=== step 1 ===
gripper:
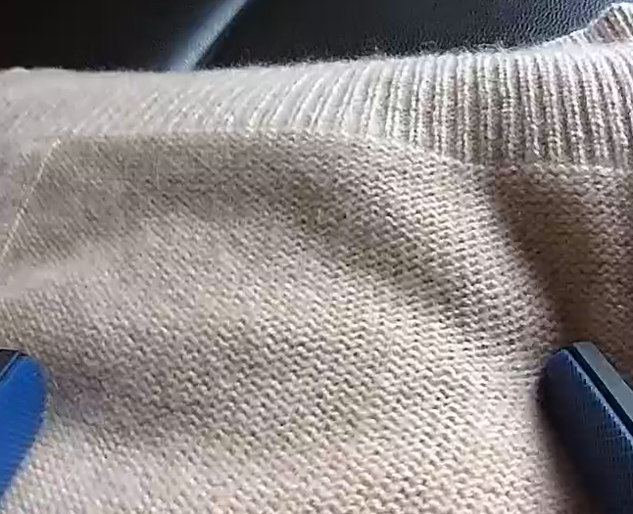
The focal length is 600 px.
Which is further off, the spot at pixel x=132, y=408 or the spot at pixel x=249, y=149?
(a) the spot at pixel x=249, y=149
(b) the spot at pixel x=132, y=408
(a)
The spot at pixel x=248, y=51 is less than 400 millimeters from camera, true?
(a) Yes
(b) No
(a)
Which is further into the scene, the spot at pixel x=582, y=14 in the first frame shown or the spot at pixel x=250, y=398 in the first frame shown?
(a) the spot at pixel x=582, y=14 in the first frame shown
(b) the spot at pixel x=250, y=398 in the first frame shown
(a)
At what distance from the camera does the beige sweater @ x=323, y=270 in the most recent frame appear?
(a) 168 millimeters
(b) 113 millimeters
(b)
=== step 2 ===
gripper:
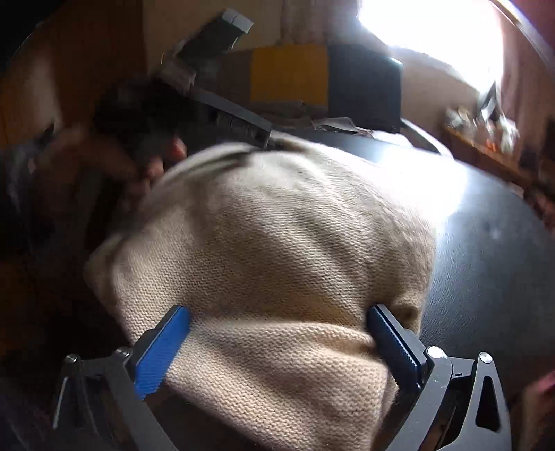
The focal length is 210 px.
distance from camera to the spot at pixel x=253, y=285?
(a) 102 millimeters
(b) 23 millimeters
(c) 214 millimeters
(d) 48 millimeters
(a)
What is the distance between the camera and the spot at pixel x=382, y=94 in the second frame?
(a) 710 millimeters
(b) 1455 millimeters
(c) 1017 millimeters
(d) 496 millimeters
(a)
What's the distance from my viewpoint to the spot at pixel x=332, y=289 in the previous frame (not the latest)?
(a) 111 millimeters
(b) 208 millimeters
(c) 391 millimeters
(a)
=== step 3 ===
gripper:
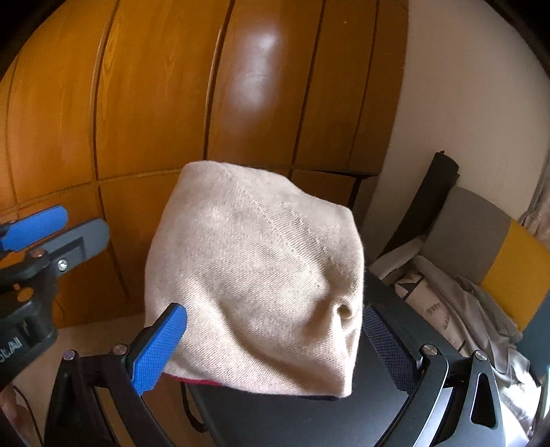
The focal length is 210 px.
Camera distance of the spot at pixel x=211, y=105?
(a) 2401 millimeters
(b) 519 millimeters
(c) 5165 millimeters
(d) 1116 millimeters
(b)
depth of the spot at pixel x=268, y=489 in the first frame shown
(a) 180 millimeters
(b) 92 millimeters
(b)
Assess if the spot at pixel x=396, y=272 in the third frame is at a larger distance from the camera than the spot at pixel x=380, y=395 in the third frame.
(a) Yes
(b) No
(a)
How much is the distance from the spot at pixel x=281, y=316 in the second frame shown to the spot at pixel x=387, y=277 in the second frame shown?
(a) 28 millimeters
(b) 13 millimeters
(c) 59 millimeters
(c)
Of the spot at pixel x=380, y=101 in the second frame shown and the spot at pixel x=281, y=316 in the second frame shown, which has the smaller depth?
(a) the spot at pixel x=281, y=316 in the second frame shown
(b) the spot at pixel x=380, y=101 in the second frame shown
(a)
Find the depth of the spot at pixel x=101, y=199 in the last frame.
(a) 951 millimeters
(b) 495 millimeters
(b)
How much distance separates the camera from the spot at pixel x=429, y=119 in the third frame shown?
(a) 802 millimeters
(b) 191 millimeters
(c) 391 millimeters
(a)
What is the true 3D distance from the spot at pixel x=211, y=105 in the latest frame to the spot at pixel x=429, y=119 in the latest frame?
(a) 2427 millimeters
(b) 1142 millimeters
(b)
